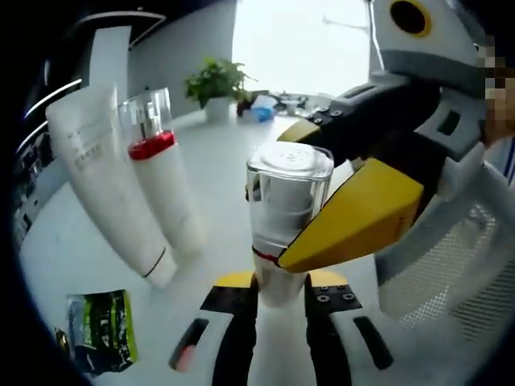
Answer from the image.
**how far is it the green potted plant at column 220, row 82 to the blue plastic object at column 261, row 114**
approx. 0.266 metres

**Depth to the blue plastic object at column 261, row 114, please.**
approx. 0.720 metres

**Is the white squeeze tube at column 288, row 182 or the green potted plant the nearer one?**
the white squeeze tube

